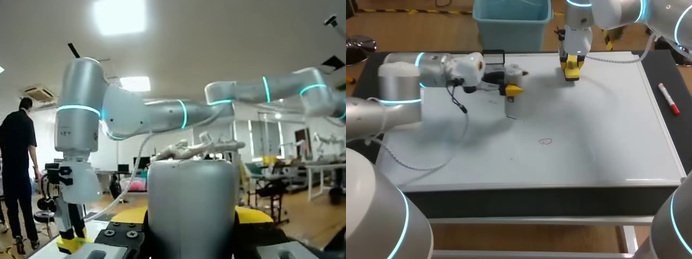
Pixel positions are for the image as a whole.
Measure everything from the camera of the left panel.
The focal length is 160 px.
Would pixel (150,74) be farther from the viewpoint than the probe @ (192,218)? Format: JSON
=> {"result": true}
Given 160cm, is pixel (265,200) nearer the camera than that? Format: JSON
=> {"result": false}
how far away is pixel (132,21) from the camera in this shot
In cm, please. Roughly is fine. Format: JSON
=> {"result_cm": 156}
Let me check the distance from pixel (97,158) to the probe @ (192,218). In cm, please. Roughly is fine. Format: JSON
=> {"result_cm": 487}
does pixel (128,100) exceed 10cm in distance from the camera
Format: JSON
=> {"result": true}
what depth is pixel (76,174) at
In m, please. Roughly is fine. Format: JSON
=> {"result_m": 0.23}
